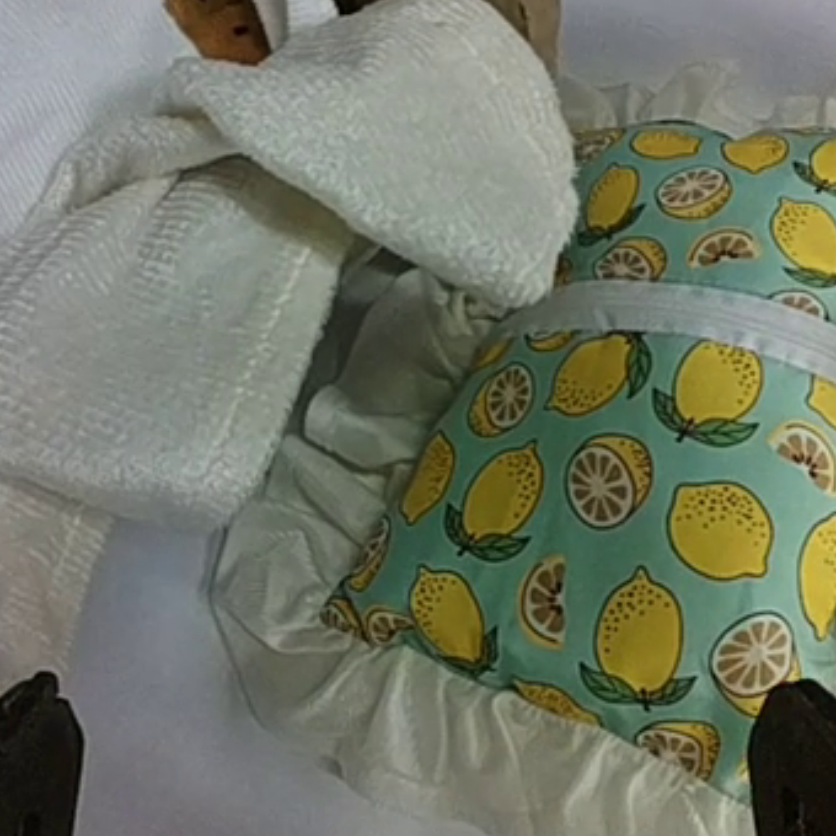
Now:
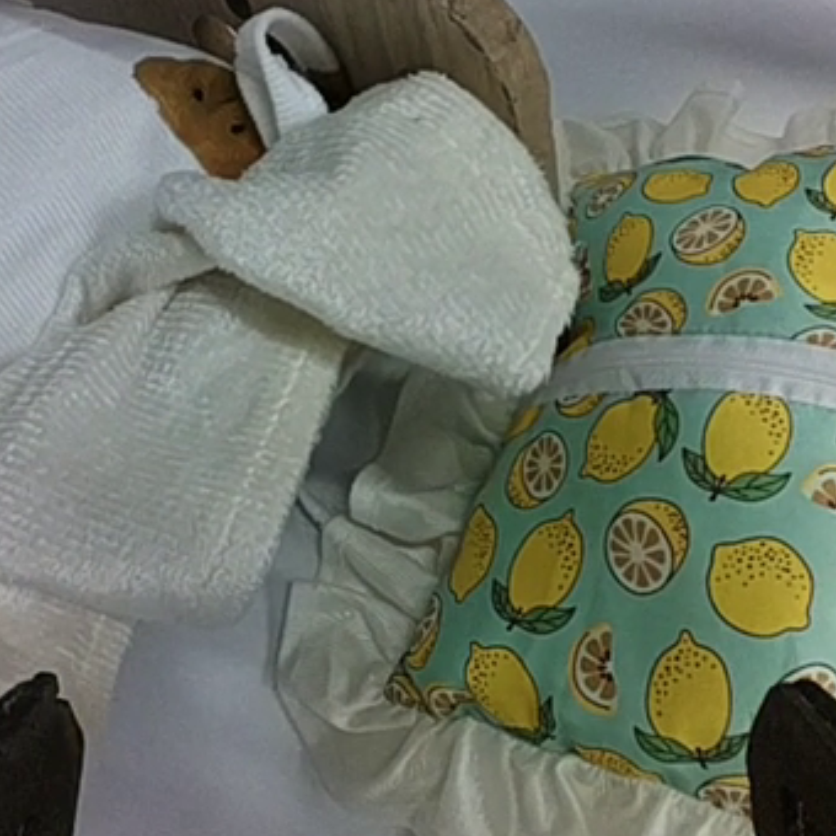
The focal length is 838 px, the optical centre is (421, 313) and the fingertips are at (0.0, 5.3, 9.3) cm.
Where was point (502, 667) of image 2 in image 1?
[449, 593]
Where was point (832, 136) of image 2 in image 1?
[821, 120]
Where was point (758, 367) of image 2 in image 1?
[734, 320]
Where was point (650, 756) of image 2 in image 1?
[593, 694]
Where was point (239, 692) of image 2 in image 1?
[169, 607]
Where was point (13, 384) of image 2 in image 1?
[0, 265]
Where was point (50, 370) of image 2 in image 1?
[43, 250]
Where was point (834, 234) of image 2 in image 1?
[818, 207]
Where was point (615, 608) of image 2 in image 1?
[571, 540]
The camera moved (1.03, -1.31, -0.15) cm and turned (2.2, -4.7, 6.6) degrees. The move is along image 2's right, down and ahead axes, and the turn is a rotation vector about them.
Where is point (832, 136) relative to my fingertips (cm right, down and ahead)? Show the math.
Same point in image 1: (821, 120)
Lens distortion: too large to triangulate
Depth by eye: about 24.4 cm
Right of the camera: about 13.3 cm
Down from the camera: about -5.7 cm
From the fingertips = (right, down, depth) - fingertips = (13.3, -5.7, 24.4) - (0.0, 5.3, 9.3) = (13.3, -11.0, 15.1) cm
If I closed now, would that point be between the fingertips? no
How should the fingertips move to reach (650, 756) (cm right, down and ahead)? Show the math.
Same point in image 1: (593, 694)
Lens distortion: too large to triangulate
Depth by eye: about 15.5 cm
Right of the camera: about 4.8 cm
Down from the camera: about 9.3 cm
From the fingertips = (right, down, depth) - fingertips = (4.8, 9.3, 15.5) - (0.0, 5.3, 9.3) = (4.8, 4.0, 6.2) cm
If I closed now, would that point be between the fingertips? no
